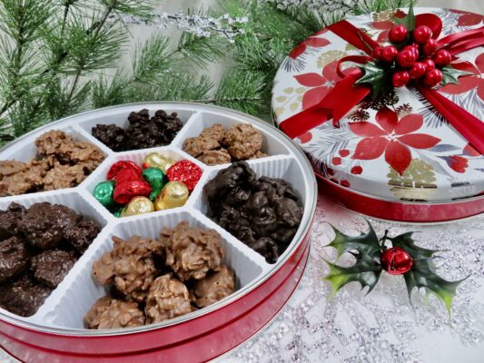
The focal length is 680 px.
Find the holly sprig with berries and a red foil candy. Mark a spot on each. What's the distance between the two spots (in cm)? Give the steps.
Holly sprig with berries: at (390, 263), depth ≈ 51.4 cm
Red foil candy: at (131, 191), depth ≈ 54.0 cm
Gap across the image ≈ 20.8 cm
Depth gap = 54.0 − 51.4 = 2.6 cm
Distance = √(gap across the image² + depth gap²) = √(20.8² + 2.6²) = 21.0 cm
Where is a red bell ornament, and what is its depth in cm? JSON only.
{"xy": [396, 260], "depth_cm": 51.2}
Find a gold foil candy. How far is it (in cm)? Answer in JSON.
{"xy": [157, 161], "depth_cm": 57.2}
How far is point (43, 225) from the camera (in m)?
0.501
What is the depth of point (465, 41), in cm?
64.6
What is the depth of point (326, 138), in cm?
58.3
